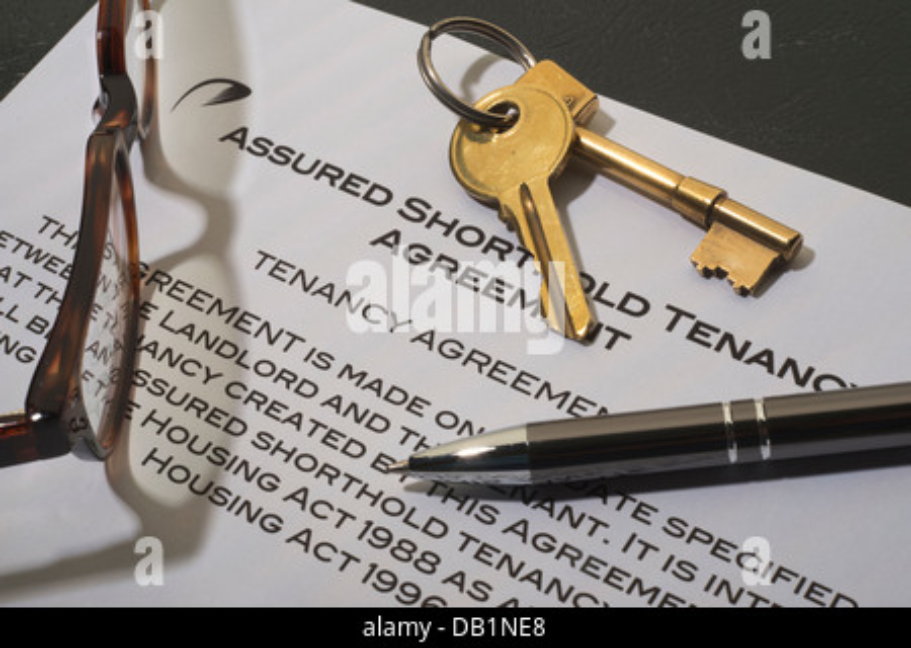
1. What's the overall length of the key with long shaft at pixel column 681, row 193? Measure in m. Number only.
0.054
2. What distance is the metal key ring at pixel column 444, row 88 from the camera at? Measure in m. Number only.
0.303
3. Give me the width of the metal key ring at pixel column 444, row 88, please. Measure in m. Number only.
0.022
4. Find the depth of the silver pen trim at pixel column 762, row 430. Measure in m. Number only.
0.269
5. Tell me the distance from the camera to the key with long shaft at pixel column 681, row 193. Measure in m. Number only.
0.293
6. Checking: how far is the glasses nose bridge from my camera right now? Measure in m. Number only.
0.313
